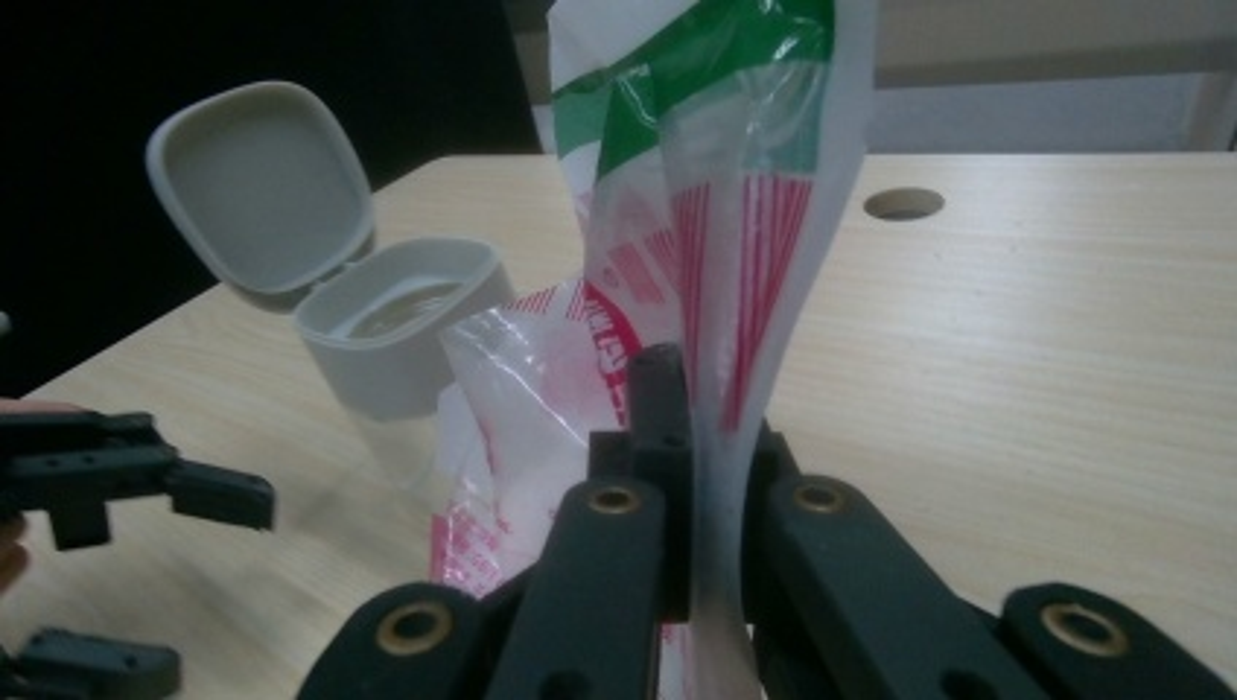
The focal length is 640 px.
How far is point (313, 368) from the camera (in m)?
0.425
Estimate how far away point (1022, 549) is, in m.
0.215
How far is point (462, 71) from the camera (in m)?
1.232
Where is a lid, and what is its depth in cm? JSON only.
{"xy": [261, 182], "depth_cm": 24.9}
